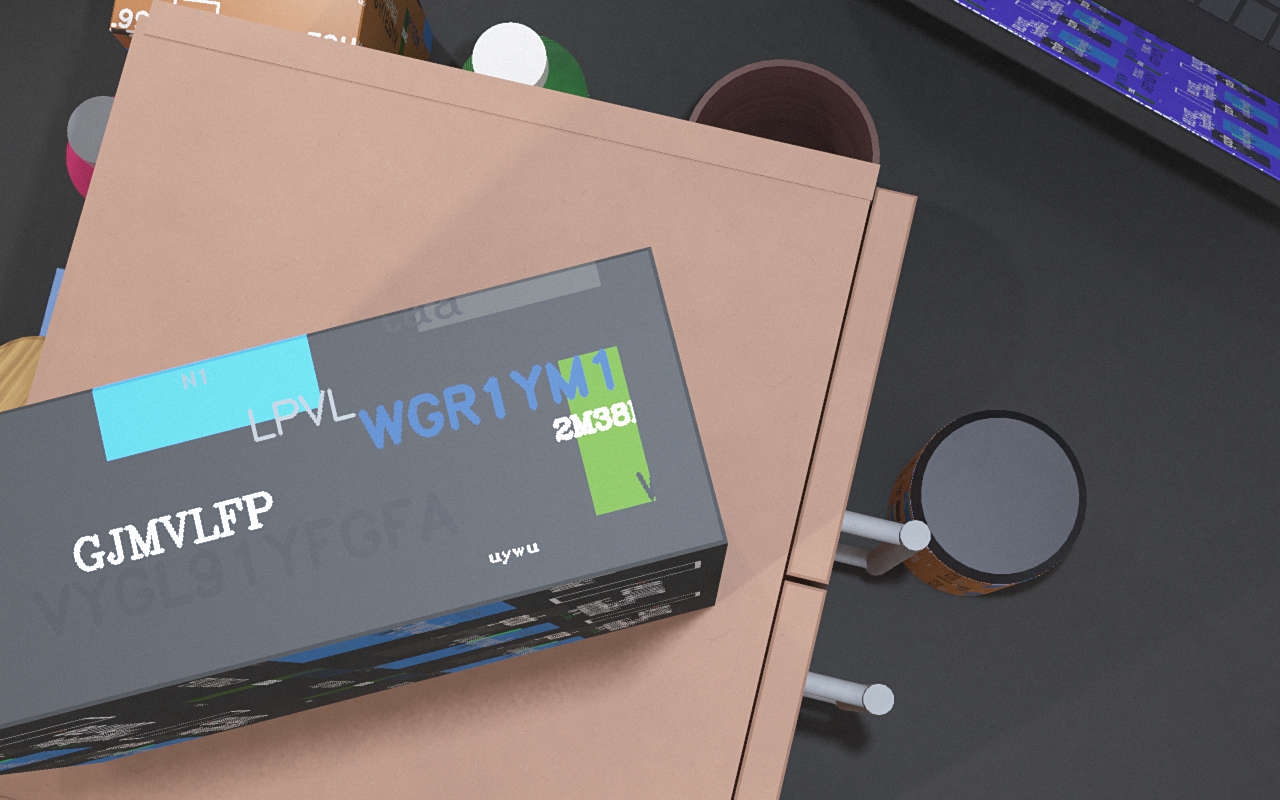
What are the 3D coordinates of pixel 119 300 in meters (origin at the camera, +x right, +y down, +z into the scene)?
(-0.174, -0.033, 0.661)

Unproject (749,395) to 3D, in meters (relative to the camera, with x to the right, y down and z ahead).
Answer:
(0.036, -0.001, 0.650)

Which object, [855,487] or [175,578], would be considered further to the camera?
[855,487]

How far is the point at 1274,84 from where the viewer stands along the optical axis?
953mm

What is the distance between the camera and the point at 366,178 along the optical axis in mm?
664

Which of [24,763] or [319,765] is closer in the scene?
[24,763]

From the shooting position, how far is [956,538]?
828 mm

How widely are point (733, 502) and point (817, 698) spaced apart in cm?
22.9

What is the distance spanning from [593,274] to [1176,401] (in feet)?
2.070

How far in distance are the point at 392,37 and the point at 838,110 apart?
202mm

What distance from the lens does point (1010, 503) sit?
32.66 inches

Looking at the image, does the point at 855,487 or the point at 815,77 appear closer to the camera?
the point at 815,77

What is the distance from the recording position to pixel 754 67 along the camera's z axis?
0.869 metres

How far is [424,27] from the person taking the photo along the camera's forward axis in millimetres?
954

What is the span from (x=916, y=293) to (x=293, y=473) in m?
0.623

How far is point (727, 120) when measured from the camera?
2.971 feet

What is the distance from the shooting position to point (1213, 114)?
2.708ft

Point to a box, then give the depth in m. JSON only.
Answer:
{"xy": [348, 514], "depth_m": 0.367}
